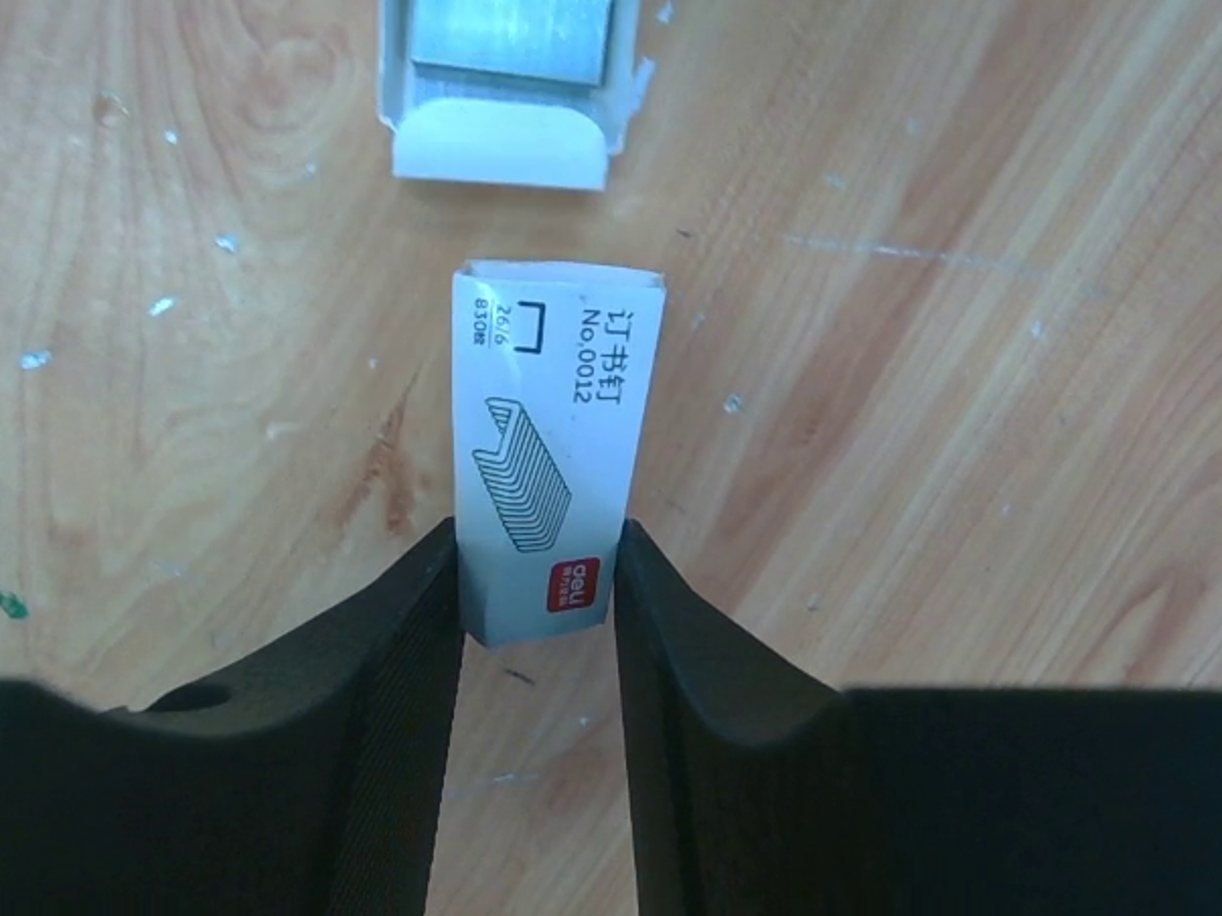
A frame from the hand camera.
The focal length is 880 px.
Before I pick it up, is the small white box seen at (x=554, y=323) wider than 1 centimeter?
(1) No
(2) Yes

(2)

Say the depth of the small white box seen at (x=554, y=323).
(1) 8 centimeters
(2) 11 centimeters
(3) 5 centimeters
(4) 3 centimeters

(2)

